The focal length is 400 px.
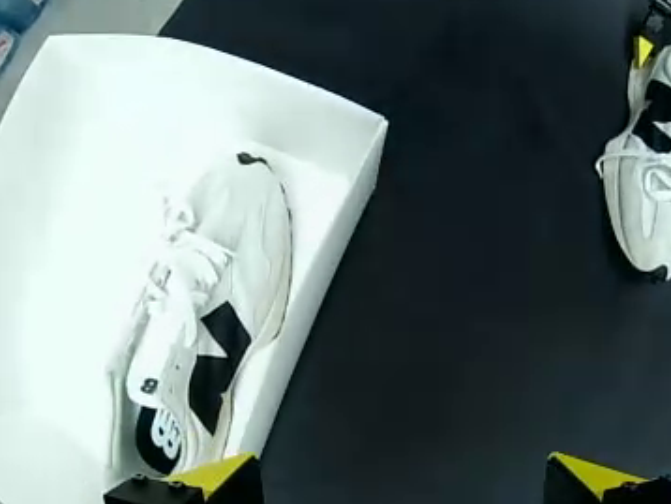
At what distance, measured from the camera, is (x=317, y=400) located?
32.7 centimetres

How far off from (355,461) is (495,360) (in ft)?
0.514

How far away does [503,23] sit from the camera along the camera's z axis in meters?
0.352

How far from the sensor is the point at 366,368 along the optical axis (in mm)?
326

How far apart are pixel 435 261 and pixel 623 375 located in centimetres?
22.9

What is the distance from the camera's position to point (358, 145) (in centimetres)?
24.9

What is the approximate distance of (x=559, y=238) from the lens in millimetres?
324

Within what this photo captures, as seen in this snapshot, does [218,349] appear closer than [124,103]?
Yes

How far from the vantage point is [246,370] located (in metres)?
0.330

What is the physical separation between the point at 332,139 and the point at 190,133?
17.2 cm

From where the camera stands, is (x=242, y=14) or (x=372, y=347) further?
(x=242, y=14)

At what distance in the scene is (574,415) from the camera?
30.5cm

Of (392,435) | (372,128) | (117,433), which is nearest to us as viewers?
(372,128)

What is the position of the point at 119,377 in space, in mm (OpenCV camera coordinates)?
(-167, 85, 256)

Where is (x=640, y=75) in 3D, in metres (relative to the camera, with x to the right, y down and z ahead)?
(0.323, -0.218, 0.316)

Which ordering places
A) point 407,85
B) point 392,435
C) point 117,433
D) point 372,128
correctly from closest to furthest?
point 372,128 → point 117,433 → point 392,435 → point 407,85

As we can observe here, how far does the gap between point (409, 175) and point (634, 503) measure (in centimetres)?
31.2

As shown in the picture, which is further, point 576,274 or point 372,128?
point 576,274

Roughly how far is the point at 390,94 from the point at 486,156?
0.347ft

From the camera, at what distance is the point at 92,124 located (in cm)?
34.9

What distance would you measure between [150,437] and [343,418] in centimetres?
17.5

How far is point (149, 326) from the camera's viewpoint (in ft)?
0.842

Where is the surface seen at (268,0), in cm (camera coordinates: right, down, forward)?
(-8.5, -28.0, 37.4)
